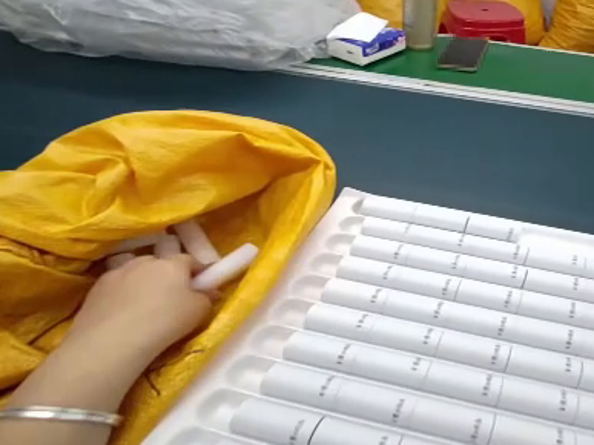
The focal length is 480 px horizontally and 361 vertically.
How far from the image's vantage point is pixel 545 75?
75.9 cm

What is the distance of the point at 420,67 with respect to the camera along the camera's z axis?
2.724 feet

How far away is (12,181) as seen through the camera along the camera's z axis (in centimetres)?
43.3

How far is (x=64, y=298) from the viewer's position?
1.543 ft

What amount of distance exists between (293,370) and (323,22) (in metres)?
0.750

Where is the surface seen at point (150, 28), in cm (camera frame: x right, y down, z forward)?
(-20.4, -37.6, 77.2)

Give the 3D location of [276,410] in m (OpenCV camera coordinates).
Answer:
(-0.006, 0.157, 0.356)

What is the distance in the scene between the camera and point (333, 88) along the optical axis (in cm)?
86.2

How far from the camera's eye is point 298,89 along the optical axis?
0.886 m

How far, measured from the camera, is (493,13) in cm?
145.8

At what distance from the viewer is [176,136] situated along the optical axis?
0.444 metres

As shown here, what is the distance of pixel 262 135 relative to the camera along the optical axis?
18.20 inches

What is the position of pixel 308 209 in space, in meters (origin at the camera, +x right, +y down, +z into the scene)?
(0.011, -0.015, 0.432)

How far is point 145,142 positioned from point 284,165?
0.369 feet
